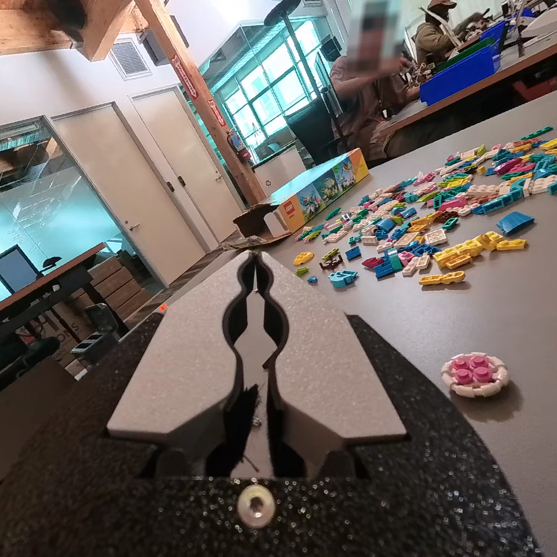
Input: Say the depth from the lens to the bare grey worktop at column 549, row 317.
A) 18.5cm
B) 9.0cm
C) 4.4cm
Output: A
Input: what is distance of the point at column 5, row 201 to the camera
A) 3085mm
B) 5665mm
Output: A
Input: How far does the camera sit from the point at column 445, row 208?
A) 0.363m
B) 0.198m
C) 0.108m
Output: A
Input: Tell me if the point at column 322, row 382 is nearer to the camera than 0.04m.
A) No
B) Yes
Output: A
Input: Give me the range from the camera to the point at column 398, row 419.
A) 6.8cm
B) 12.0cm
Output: A
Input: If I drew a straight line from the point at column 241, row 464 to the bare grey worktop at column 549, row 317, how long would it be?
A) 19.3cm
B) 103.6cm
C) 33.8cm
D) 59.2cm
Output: A
